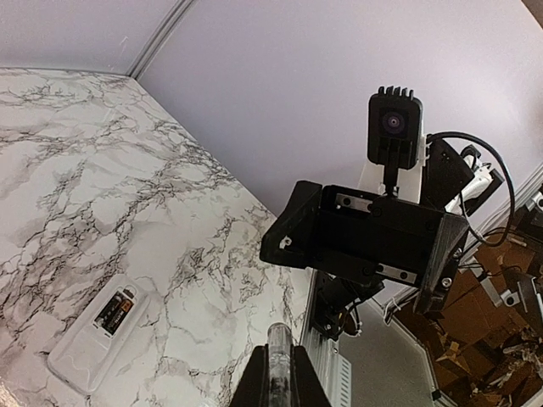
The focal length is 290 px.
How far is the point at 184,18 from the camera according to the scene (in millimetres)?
646

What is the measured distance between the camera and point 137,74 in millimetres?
700

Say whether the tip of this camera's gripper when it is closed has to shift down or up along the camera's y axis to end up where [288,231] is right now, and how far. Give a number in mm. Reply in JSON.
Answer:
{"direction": "up", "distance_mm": 40}

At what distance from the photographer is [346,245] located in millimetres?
217

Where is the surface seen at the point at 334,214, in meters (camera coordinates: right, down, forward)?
(0.045, 0.003, 0.219)

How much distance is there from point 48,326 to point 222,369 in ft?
0.63

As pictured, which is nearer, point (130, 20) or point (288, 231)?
point (288, 231)

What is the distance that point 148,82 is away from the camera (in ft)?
2.35

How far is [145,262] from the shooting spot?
1.060ft

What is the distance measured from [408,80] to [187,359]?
2.319 ft

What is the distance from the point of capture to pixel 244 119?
0.70 m

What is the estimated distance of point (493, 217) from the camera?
2.091ft

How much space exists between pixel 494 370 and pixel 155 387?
10.954 feet

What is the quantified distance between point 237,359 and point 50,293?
0.23 meters

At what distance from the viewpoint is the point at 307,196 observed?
189 mm

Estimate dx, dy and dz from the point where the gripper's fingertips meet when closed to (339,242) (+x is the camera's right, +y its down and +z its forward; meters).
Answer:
(0.048, -0.027, 0.127)

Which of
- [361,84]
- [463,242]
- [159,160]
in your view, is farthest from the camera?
[361,84]

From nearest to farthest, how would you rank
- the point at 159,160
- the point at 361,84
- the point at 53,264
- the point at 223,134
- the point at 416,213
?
the point at 416,213, the point at 53,264, the point at 159,160, the point at 361,84, the point at 223,134

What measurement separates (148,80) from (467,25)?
0.89 metres

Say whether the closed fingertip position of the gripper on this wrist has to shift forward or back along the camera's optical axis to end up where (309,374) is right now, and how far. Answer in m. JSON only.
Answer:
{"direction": "back", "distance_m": 0.022}

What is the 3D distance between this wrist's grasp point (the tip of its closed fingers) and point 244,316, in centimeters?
31.0

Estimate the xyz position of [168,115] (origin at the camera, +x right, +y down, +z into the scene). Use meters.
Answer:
(-0.275, -0.238, 0.666)

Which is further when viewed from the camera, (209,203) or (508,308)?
(508,308)

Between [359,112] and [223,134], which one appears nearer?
[359,112]

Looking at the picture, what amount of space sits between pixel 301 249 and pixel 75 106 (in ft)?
1.59

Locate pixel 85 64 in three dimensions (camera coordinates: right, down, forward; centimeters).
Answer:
(-45.9, -34.9, 52.0)

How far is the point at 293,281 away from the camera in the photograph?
0.55 metres
